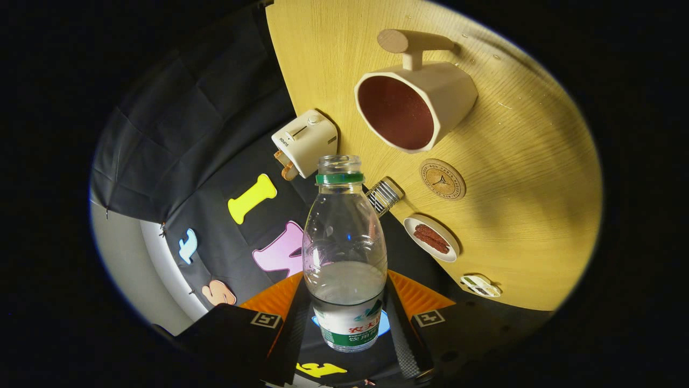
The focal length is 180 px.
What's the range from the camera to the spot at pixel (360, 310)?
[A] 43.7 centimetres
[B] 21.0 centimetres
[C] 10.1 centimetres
C
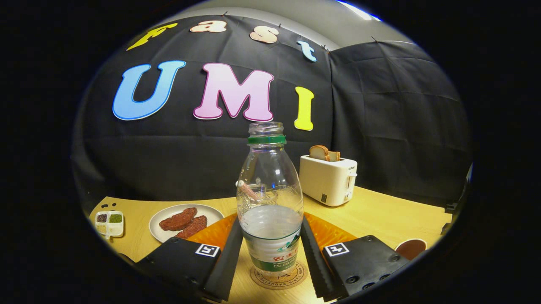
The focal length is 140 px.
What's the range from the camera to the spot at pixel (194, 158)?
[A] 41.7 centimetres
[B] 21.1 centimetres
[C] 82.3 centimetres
A
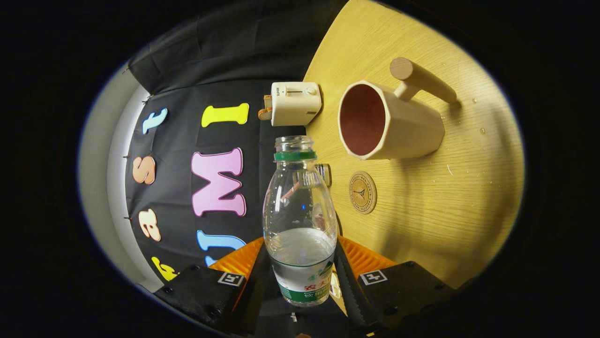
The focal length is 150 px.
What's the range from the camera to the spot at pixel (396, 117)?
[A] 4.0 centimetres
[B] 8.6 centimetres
B
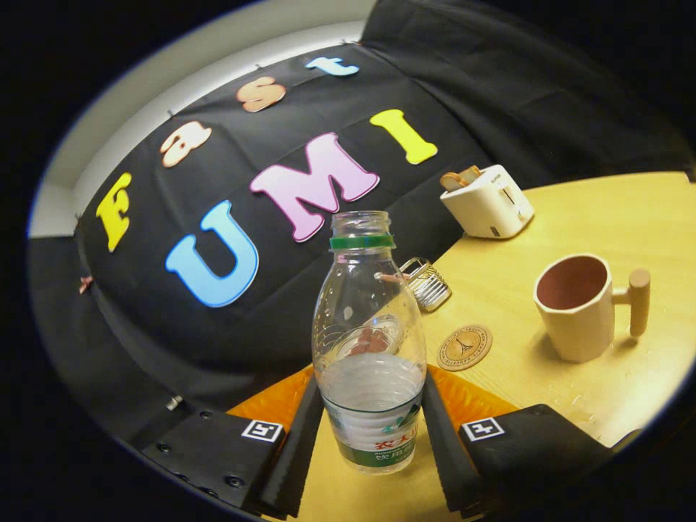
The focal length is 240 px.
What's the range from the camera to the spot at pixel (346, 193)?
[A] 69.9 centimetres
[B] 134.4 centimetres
A
